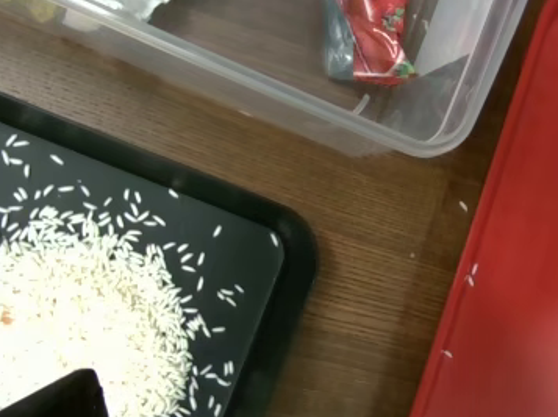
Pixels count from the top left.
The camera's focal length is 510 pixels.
After spinning the image a full circle, would the red wrapper located at (369, 5) lie left or right of centre? Format: JSON
=> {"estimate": "right"}
Trimming one side off the image so that the red wrapper located at (369, 5) is cut out, which side goes, the right or left? Format: JSON
=> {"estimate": "right"}
